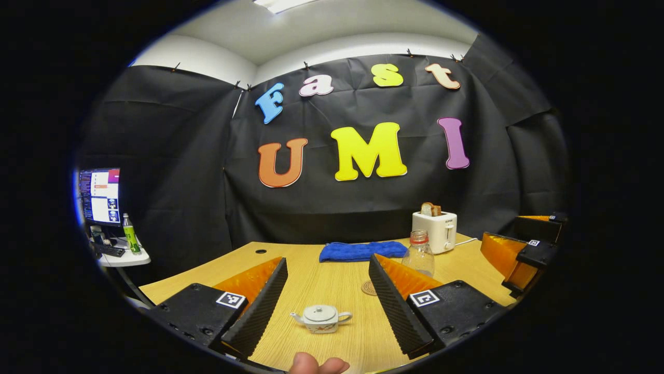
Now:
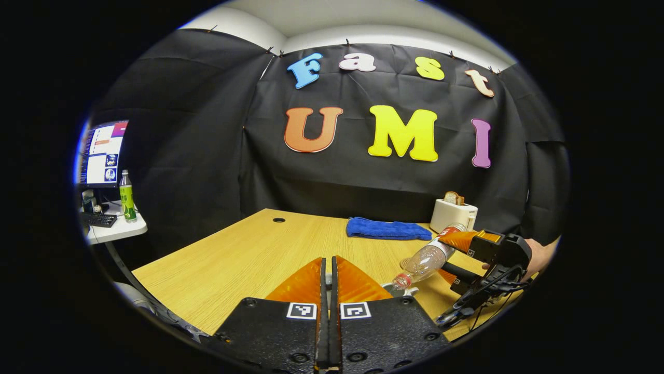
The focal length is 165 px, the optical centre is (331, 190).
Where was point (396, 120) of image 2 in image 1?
[357, 141]
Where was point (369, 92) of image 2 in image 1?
[329, 116]
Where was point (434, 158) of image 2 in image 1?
[404, 171]
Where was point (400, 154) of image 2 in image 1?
[367, 174]
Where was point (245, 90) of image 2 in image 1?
[219, 132]
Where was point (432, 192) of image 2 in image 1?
[407, 207]
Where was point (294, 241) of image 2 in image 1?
hidden
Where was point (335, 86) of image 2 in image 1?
[298, 116]
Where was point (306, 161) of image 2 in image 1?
[280, 196]
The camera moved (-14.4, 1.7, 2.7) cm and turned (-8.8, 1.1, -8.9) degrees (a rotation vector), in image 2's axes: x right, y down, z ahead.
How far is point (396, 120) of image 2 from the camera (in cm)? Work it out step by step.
In image 1: (357, 141)
Lens distortion: too large to triangulate
Depth ≈ 67.1 cm
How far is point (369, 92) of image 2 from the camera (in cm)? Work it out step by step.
In image 1: (329, 116)
Lens distortion: too large to triangulate
Depth ≈ 69.9 cm
